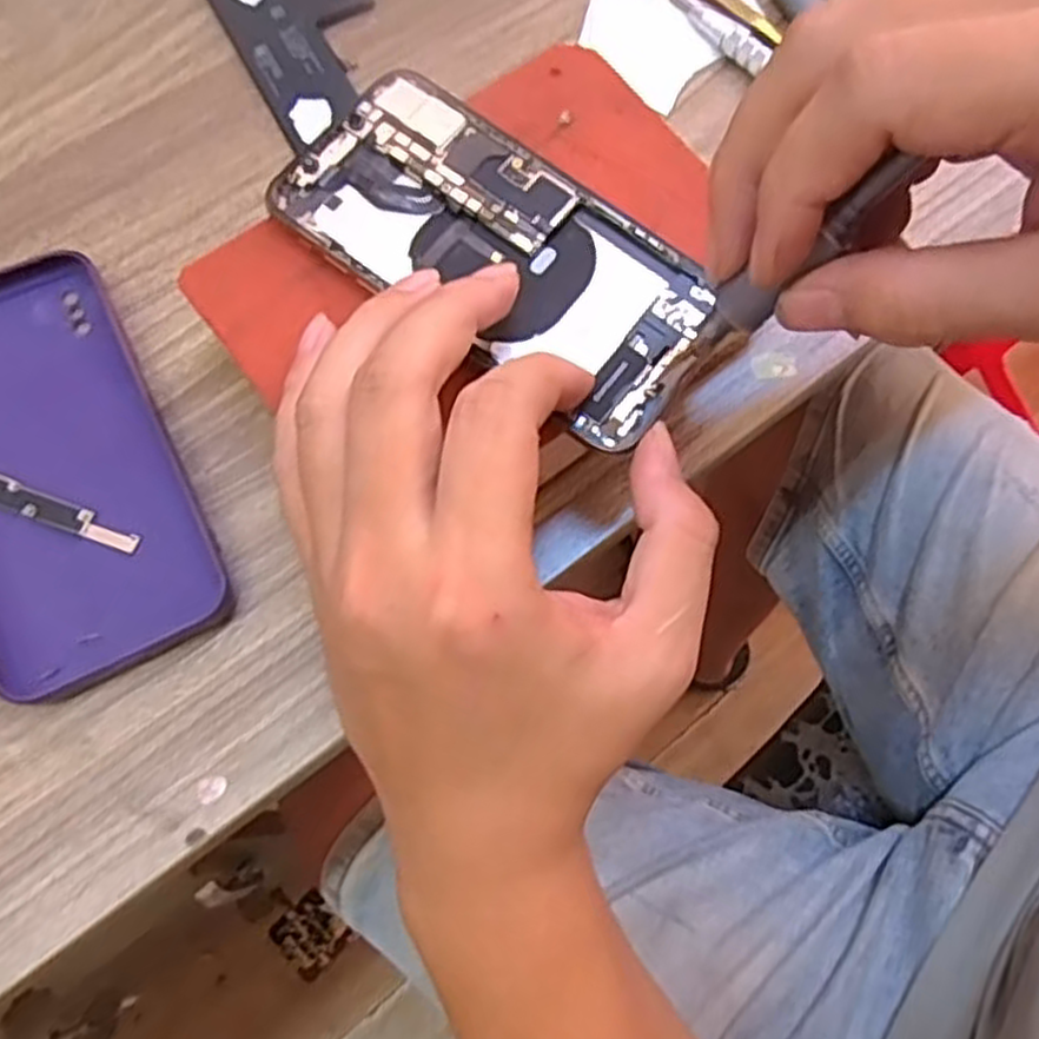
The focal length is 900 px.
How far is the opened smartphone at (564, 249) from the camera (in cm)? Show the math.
Edges: (312, 145), (670, 403)
Actual size across the view ≈ 13.9 cm
Size in the image = sqrt((670 - 312)^2 + (403 - 145)^2) = 441 px
Depth = focal length * actual size / size in the image = 900 * 13.9 / 441 = 28.4 cm
